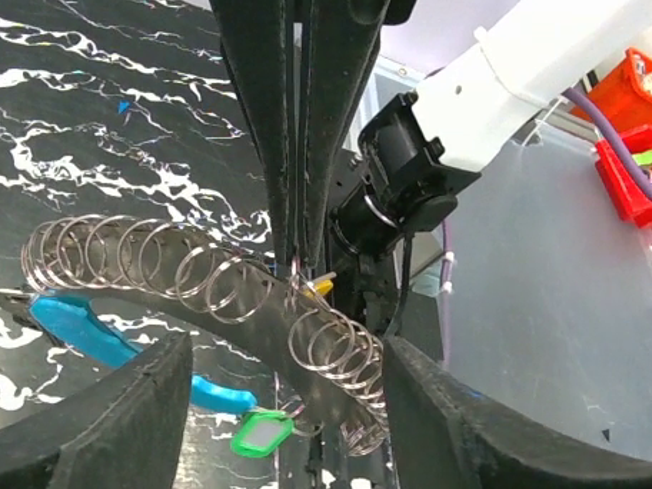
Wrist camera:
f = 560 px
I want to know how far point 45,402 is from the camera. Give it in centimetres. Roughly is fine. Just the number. 33
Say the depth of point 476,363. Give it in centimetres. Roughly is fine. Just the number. 53
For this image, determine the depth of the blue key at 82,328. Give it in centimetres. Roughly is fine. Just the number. 21
